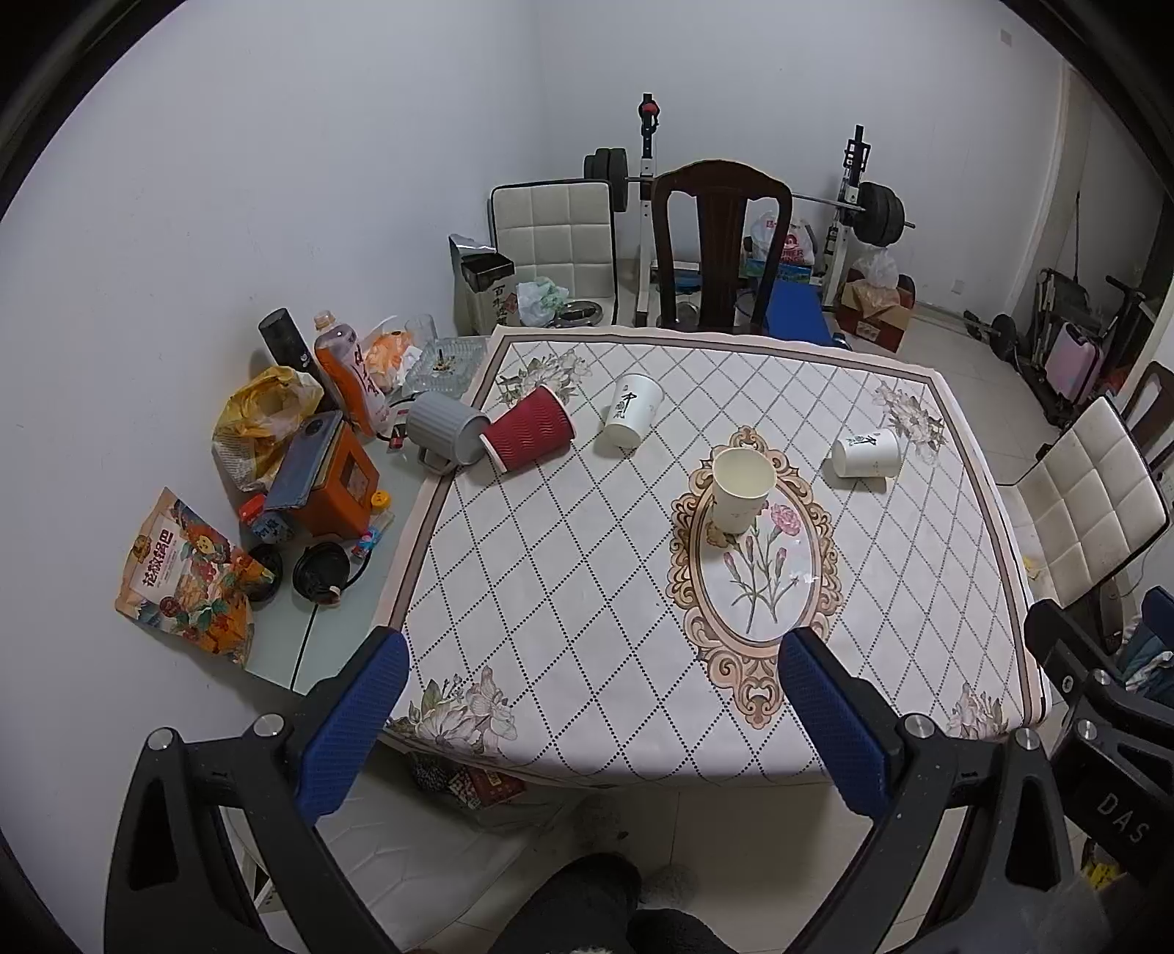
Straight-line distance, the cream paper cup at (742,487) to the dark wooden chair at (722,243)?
1.031 m

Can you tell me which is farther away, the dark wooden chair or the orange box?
the dark wooden chair

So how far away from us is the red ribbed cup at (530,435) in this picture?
0.576 m

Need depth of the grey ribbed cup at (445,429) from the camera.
0.575 m

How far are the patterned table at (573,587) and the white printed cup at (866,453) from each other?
0.428 m

